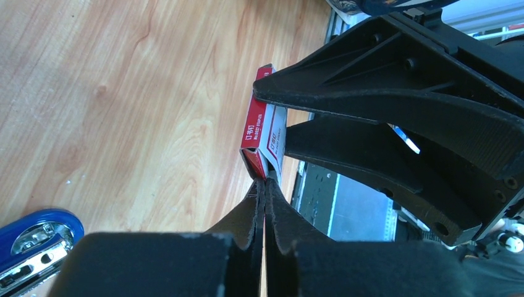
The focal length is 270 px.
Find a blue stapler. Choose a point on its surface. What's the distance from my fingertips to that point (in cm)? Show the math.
Where the fingertips would meet: pixel (264, 182), depth ≈ 14.9 cm
Blue stapler: pixel (39, 238), depth ≈ 15.2 cm
Forward = object depth − fingertip depth = 15.2 − 14.9 = 0.3 cm
Right of the fingertips ≈ -12.9 cm
Down from the fingertips ≈ 3.3 cm
Distance = √(forward² + right² + down²) = √(0.3² + (-12.9)² + 3.3²) = 13.3 cm
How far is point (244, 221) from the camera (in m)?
0.085
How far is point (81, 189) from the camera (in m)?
0.176
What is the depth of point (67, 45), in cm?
16.8
